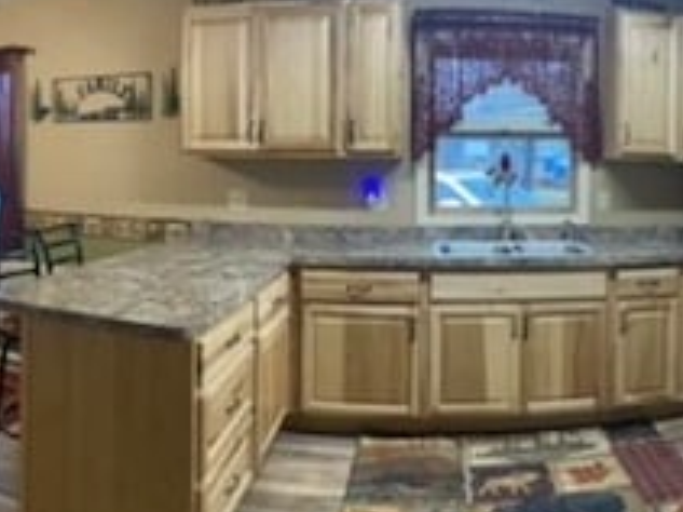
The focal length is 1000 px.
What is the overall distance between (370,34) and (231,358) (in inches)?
76.7

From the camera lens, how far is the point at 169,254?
4446 mm

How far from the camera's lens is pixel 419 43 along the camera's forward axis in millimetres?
4743

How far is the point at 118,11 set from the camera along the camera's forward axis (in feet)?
18.3

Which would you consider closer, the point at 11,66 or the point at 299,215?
the point at 299,215

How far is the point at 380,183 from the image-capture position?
490 cm

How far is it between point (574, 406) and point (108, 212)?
287cm

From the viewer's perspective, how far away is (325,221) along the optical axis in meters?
4.98

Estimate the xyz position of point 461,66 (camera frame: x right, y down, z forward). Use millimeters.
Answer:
(582, -911, 4774)

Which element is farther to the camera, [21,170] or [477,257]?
[21,170]

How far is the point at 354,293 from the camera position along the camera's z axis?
4257mm

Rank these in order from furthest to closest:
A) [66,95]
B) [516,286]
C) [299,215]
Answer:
[66,95]
[299,215]
[516,286]

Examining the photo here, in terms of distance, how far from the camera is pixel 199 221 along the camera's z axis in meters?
5.28

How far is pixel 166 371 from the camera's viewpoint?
269 cm

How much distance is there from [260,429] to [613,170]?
7.72ft

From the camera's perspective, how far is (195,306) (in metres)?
2.93

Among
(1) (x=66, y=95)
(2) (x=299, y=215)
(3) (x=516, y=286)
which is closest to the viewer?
(3) (x=516, y=286)

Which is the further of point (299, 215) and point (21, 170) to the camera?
point (21, 170)

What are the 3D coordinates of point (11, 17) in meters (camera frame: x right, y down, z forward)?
(-2.00, -1.45, 6.21)

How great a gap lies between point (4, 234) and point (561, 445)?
3.79 m

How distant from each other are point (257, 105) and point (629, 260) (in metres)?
1.83

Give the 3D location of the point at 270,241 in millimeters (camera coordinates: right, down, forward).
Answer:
(-346, -72, 4990)

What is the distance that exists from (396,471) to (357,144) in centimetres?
154
